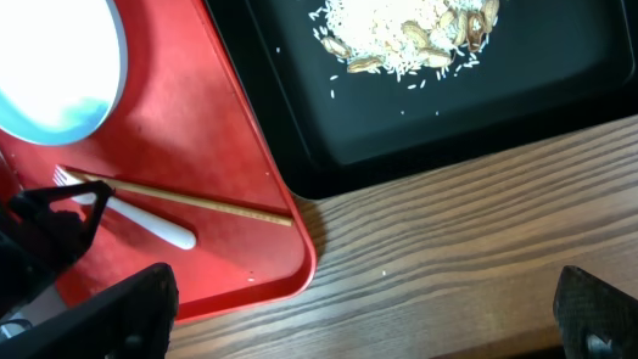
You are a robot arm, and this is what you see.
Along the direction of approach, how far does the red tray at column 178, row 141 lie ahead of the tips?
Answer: approximately 244 mm
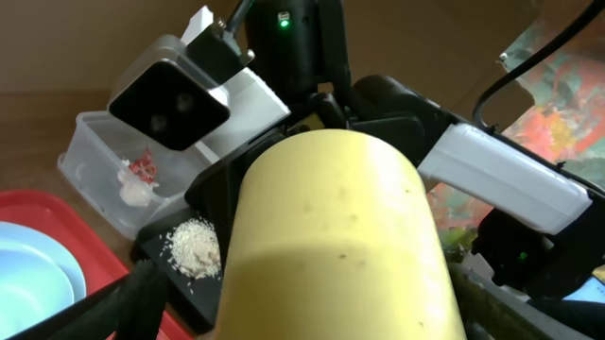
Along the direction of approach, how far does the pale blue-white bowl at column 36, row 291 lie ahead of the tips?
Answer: approximately 169 mm
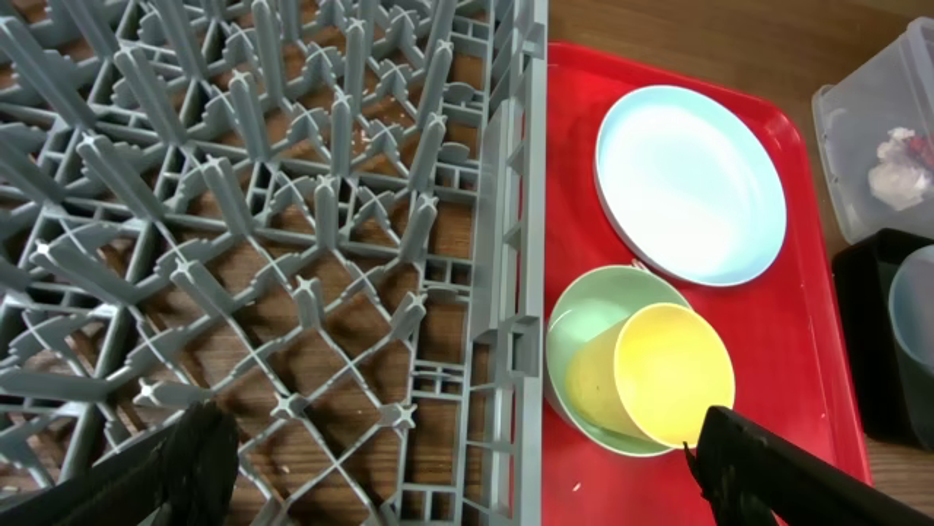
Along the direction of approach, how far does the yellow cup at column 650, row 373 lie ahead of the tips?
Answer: approximately 176 mm
